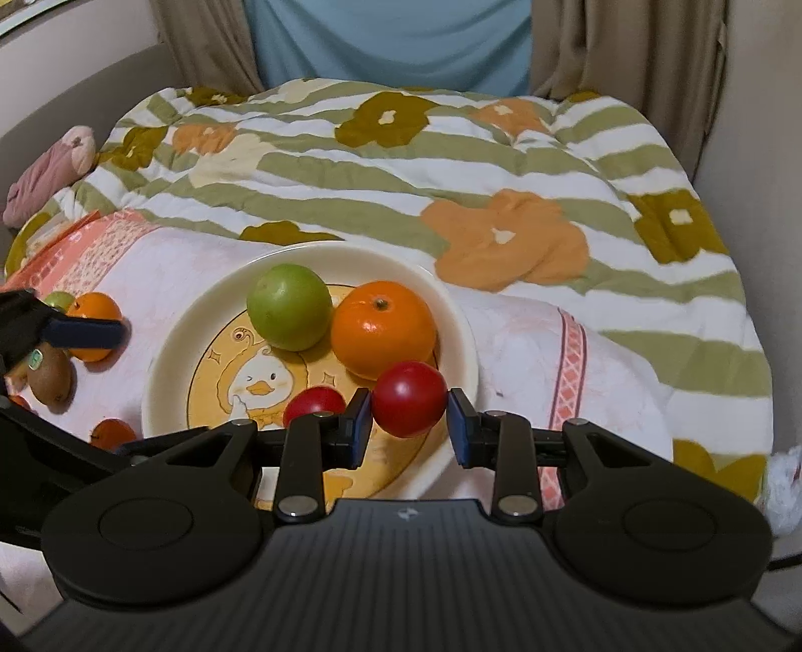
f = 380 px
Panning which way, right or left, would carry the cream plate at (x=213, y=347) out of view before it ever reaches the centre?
Right
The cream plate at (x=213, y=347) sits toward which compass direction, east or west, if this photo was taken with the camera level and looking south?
East
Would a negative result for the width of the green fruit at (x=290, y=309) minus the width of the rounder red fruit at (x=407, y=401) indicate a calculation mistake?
Yes
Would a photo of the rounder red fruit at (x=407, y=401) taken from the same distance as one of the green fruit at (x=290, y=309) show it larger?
No
